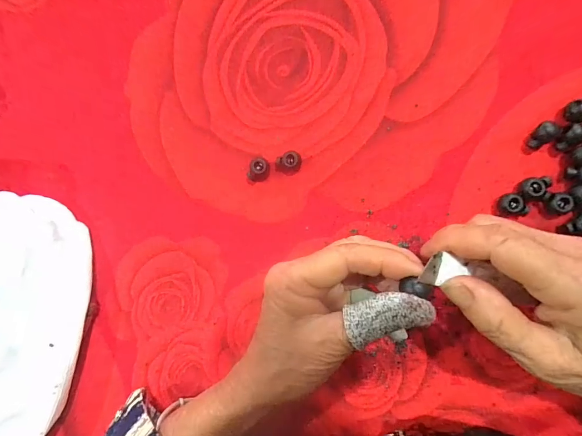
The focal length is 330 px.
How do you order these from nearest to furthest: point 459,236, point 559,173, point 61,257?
point 459,236, point 559,173, point 61,257

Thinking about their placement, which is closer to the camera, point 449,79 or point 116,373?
point 449,79

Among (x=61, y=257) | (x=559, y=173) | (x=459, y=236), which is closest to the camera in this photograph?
(x=459, y=236)

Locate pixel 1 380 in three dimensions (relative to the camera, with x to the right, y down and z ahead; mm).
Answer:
(-233, 131, 262)

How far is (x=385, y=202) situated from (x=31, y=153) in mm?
311

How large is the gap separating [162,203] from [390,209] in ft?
0.61

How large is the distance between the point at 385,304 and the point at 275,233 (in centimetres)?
11.6

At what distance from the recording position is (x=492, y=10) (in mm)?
234

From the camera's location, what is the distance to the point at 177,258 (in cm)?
27.2

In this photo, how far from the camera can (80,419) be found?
0.912 ft

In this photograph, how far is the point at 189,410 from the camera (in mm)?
216

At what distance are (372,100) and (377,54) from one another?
0.04 meters

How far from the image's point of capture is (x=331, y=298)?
8.06 inches

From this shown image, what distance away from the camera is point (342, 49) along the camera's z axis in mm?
252

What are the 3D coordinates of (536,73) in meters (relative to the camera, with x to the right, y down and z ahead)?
(0.173, -0.102, 0.229)

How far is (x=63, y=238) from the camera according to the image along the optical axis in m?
0.27

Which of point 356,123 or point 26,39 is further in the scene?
point 26,39

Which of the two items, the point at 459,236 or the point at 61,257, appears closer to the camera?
the point at 459,236

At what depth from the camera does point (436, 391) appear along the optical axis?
23.3 centimetres

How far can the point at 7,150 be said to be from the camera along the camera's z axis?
0.29m

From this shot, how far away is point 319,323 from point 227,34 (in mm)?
233

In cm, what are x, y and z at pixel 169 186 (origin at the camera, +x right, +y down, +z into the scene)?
(-10.3, -2.6, 27.4)

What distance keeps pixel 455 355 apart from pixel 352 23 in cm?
25.9
